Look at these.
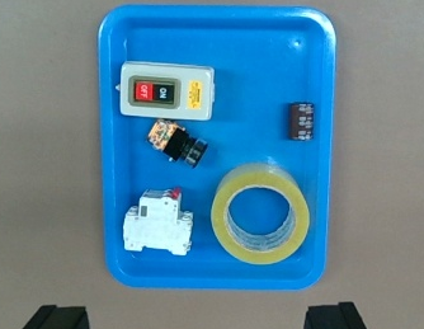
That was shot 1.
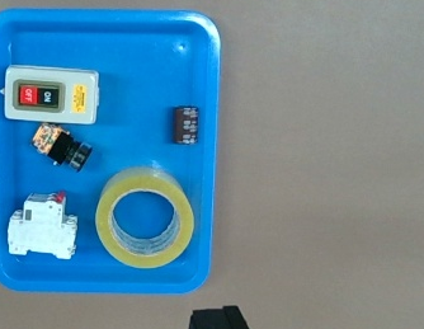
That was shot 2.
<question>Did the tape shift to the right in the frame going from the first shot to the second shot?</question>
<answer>no</answer>
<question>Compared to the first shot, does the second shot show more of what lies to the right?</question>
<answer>yes</answer>
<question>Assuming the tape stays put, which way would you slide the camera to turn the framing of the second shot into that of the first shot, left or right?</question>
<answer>left</answer>
